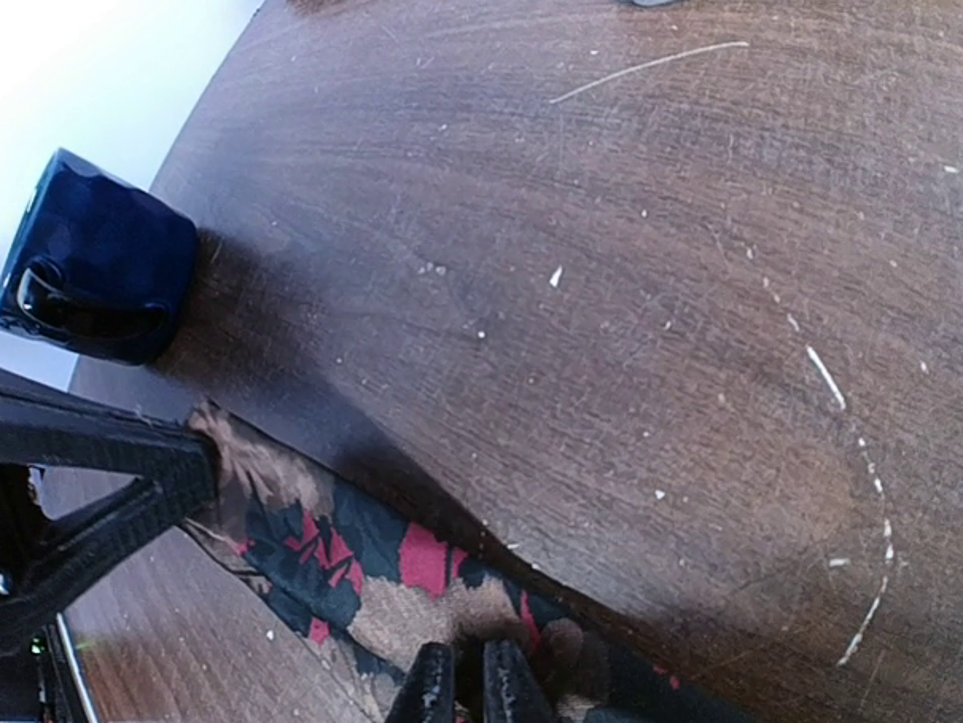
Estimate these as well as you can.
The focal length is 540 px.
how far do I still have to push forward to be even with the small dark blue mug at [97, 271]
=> 0.125 m
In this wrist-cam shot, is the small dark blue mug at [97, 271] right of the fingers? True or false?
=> false
